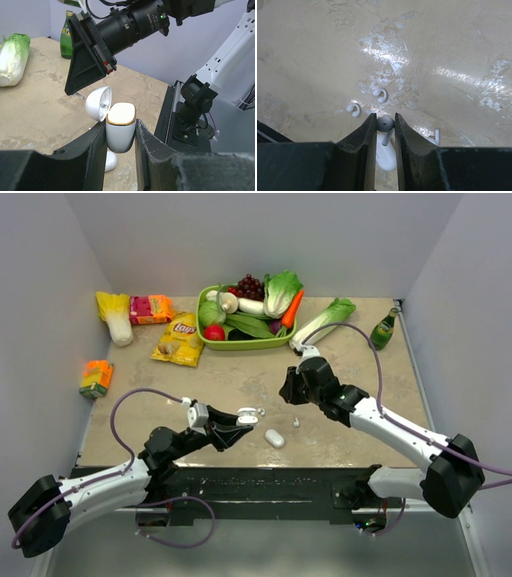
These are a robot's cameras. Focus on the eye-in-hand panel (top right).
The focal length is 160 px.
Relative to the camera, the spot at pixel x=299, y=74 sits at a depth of 36.0 cm.
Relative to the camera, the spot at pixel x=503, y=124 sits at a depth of 22.8 cm.
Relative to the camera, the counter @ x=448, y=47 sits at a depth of 24.9 cm.
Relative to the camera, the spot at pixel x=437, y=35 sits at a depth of 25.4 cm.
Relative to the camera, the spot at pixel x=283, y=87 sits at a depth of 38.0 cm.
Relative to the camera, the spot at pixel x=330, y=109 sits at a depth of 33.4 cm.
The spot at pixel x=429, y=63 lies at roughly 26.1 cm from the camera.
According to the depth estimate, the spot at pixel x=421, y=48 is 26.4 cm from the camera.
